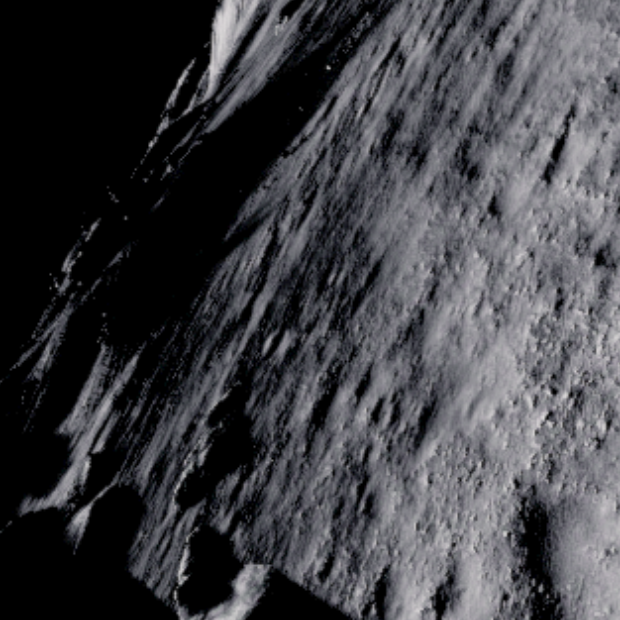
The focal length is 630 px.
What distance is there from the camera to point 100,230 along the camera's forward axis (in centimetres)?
3973

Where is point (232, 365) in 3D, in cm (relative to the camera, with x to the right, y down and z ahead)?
(-194, 143, 1554)

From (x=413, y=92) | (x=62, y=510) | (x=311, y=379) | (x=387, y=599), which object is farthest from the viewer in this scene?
(x=62, y=510)

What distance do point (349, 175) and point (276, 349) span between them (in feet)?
16.7

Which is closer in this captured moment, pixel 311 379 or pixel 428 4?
pixel 311 379

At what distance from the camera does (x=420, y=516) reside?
7.32 m

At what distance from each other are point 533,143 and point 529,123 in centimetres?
59

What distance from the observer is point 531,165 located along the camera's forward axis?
9.48m

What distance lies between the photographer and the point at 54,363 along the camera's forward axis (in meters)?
32.7

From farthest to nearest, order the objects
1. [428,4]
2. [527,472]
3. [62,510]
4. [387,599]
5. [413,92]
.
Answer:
[62,510]
[428,4]
[413,92]
[387,599]
[527,472]

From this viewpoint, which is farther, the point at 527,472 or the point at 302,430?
the point at 302,430

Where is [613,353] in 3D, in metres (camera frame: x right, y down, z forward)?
(2.94, 0.45, 6.31)

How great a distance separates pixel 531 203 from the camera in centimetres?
894

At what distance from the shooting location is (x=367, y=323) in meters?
11.1

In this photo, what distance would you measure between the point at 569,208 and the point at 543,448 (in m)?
3.30

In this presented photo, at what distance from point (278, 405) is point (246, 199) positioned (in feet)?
43.8

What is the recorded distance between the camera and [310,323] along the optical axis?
43.1ft

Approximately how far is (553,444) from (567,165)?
415 centimetres

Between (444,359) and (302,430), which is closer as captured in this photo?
(444,359)

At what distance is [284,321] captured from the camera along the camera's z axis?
1437 centimetres

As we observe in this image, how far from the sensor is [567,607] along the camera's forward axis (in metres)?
5.20

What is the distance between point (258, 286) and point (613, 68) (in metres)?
10.4

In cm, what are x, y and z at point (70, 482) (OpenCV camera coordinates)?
(-870, 628, 2209)
